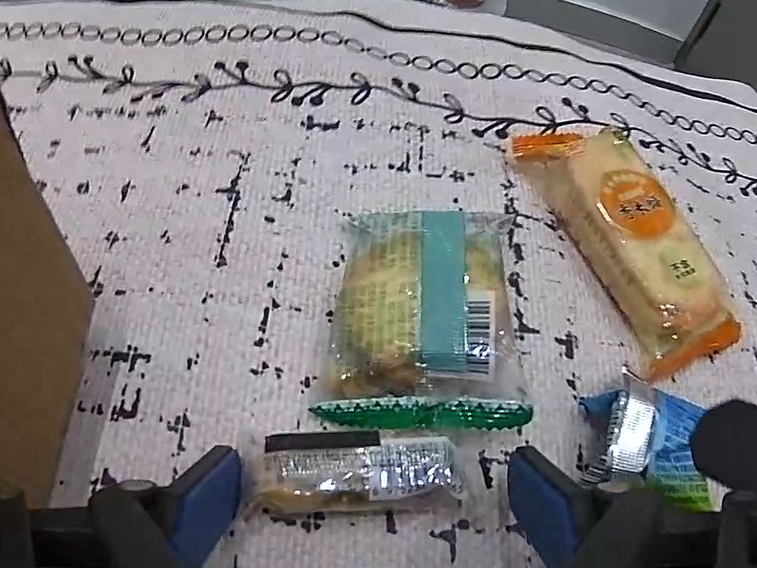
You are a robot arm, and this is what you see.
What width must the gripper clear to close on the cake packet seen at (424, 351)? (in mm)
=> About 49 mm, judging by the image.
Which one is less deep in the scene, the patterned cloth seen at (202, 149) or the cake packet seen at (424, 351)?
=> The cake packet is the nearer one.
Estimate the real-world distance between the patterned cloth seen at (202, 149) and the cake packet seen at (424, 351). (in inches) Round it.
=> They're about 5 in apart.
